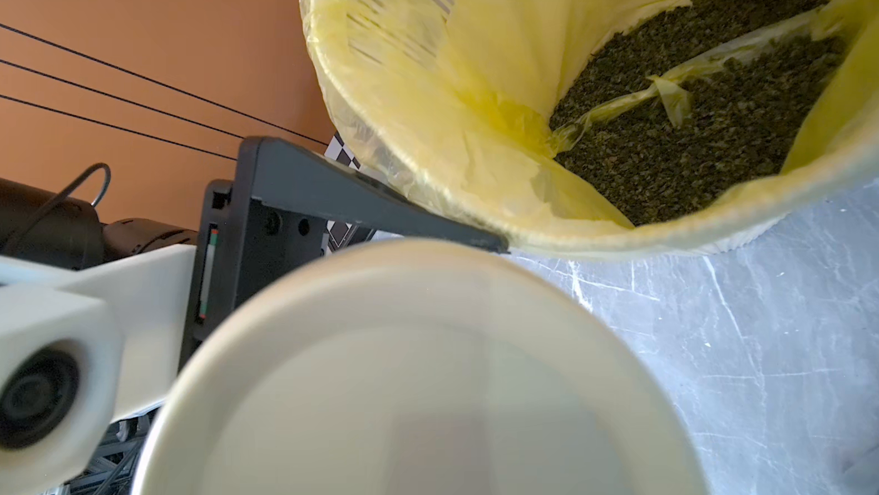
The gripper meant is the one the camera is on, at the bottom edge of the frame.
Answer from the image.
State the up/down offset of the yellow bag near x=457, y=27 from the gripper's pointing line in the tool frame.
4 in up.

You're trying to reach the yellow bag. Move left or right?
Right.

